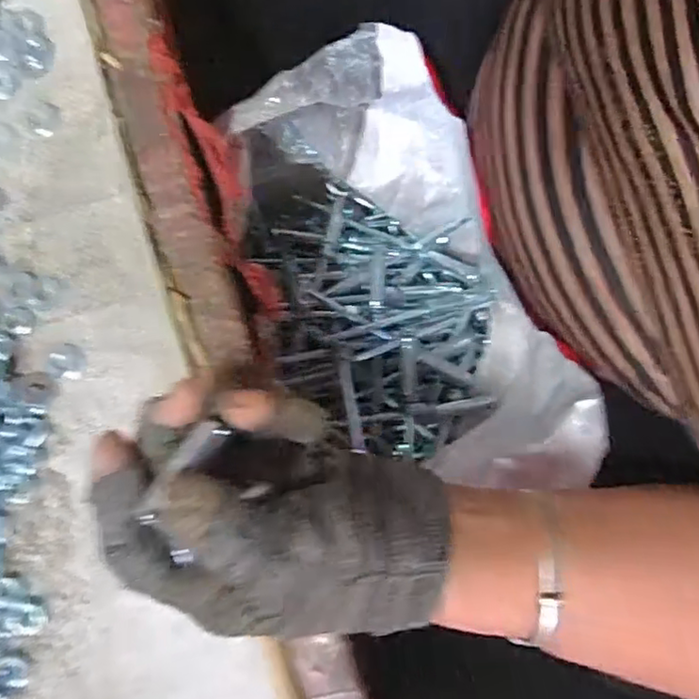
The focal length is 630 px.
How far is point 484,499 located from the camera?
0.295m

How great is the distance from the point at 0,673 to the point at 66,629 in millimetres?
32

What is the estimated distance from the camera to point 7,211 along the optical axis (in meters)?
0.342

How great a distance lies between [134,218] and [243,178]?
94mm

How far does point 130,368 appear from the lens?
1.098ft

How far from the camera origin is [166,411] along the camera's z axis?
0.863 feet

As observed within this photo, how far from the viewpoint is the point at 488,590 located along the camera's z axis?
0.272 metres

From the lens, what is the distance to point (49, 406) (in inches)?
13.16

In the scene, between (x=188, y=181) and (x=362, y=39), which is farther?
(x=362, y=39)

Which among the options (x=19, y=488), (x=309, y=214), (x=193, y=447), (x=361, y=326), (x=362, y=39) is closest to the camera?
(x=193, y=447)

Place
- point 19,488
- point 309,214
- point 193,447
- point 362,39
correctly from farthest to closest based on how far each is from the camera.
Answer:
point 309,214 → point 362,39 → point 19,488 → point 193,447

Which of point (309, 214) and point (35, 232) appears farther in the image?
point (309, 214)

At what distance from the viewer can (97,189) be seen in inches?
13.40

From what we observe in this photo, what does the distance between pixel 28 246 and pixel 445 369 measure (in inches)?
11.60

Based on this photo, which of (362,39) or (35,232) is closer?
(35,232)

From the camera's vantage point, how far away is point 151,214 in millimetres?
340

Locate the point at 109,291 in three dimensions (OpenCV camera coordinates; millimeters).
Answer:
(-126, -35, 335)

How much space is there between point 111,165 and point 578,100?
247 millimetres

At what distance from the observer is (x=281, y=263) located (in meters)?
0.512

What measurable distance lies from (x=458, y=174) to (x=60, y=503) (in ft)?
1.155

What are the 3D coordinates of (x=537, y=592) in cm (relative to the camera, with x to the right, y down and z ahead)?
(7.9, 9.6, 27.6)

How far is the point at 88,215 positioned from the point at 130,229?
1.00 inches

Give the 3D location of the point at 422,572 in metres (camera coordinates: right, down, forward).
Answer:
(0.029, 0.082, 0.257)
